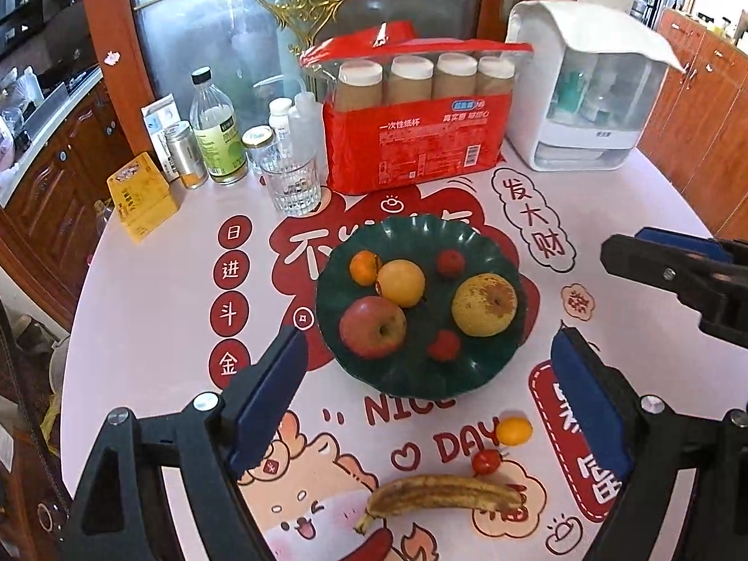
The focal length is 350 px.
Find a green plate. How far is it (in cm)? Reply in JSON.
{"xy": [484, 365], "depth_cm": 34.6}
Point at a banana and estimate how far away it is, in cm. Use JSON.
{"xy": [445, 494], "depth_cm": 24.4}
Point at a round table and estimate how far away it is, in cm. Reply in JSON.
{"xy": [146, 320], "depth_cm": 34.3}
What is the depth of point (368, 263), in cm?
39.1
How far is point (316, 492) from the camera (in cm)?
25.8
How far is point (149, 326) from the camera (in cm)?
33.9
